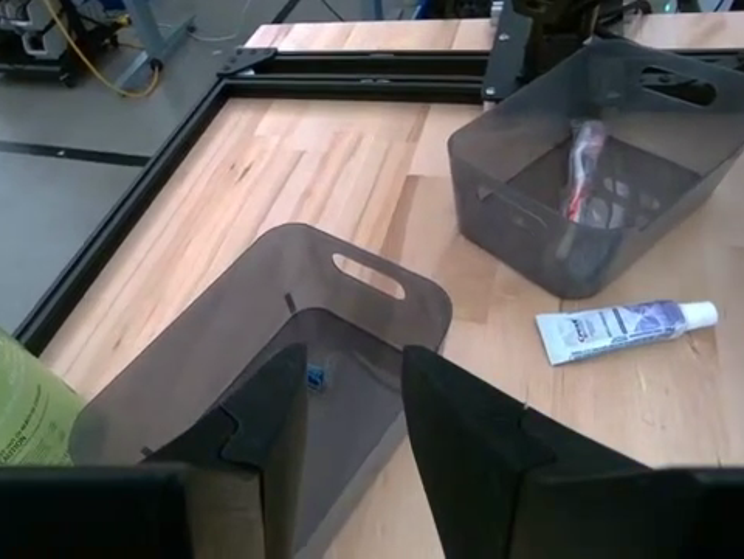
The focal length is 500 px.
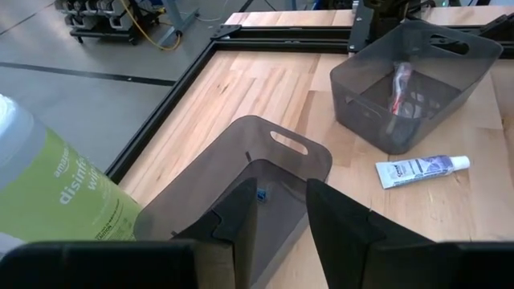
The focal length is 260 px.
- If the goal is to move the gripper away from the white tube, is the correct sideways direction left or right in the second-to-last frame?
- Left
